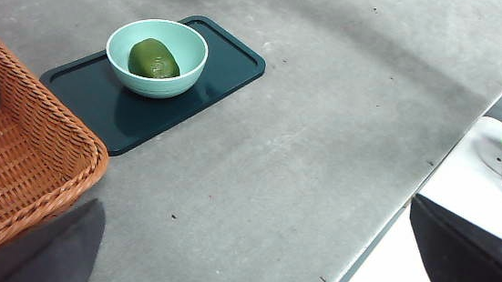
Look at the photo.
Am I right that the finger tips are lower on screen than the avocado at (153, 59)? Yes
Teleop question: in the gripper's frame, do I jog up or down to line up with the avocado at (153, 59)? Down
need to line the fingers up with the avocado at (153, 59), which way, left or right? Left
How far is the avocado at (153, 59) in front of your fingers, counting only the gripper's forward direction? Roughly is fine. Around 40cm
